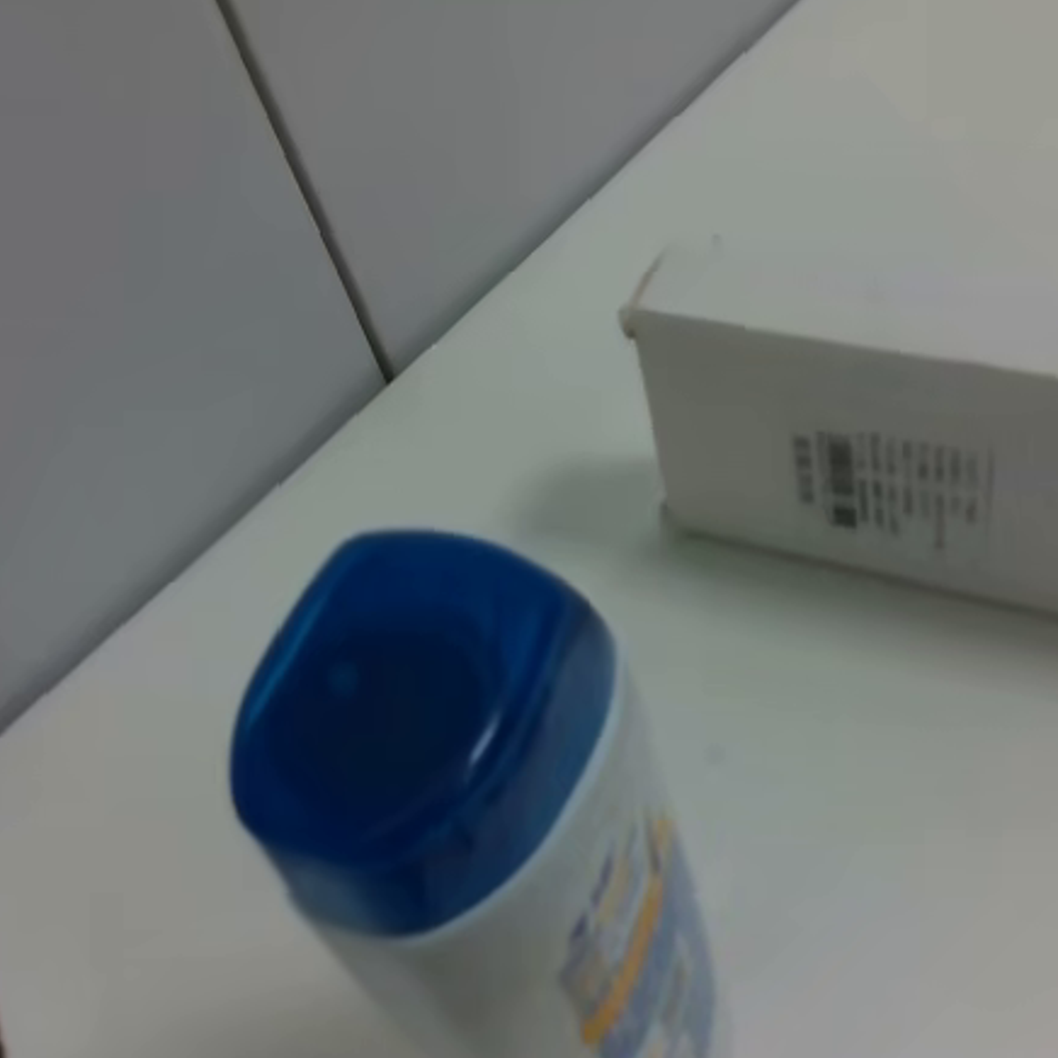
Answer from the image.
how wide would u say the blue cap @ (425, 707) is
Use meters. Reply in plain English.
The blue cap @ (425, 707) measures 0.038 meters across.
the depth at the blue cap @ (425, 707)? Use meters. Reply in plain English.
The z-distance from the camera to the blue cap @ (425, 707) is 0.164 meters.
